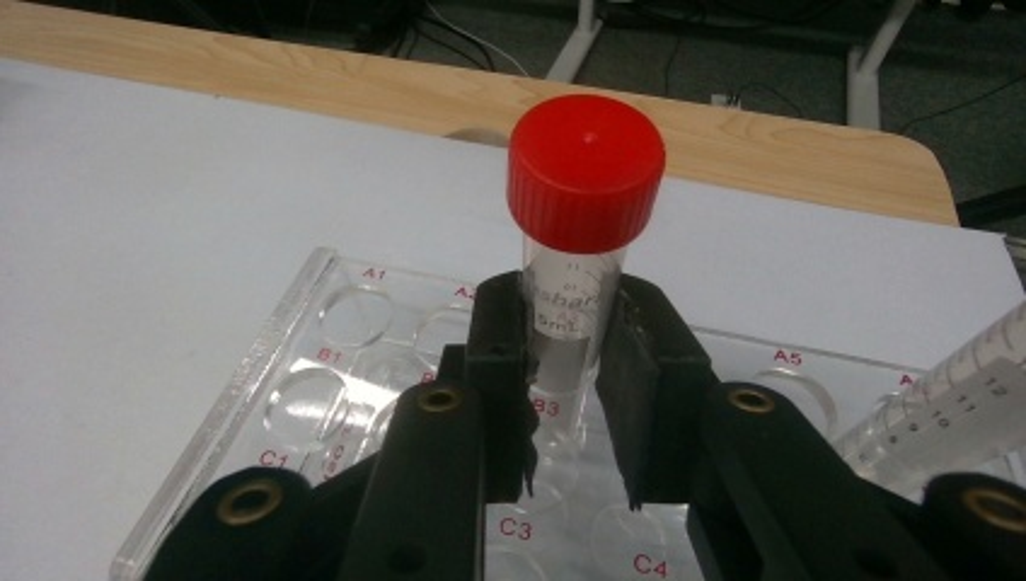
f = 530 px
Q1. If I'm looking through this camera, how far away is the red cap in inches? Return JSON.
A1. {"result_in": 2.2}

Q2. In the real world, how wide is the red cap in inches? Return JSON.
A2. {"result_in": 0.6}

